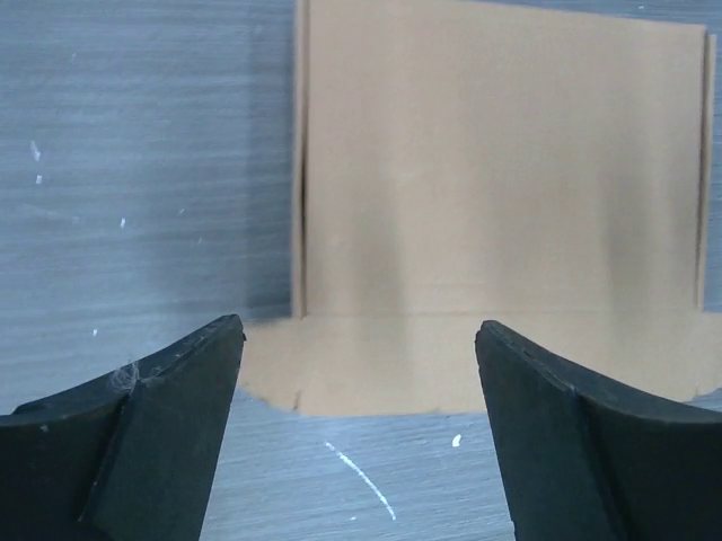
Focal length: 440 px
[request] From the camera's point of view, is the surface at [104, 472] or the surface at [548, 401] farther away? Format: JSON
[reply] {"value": "surface at [548, 401]"}
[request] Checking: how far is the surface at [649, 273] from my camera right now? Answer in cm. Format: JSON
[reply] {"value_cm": 27.3}
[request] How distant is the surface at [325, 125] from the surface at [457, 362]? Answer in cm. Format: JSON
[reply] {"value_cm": 15.3}
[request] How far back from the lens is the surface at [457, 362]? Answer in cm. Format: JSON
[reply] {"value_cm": 25.8}
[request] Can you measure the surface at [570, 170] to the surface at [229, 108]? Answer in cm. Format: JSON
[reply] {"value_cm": 21.8}
